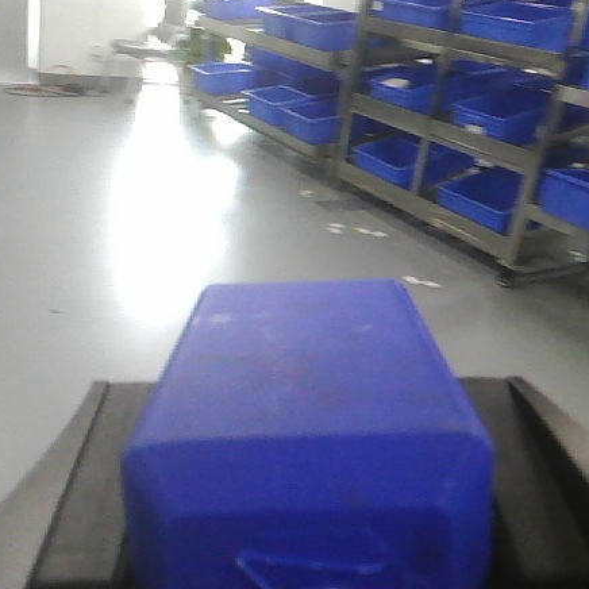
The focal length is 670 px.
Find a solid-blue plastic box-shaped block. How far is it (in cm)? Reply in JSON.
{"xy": [310, 447], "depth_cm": 7.5}
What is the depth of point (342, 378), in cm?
8.8
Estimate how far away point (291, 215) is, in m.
3.16
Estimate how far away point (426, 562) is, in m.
0.07
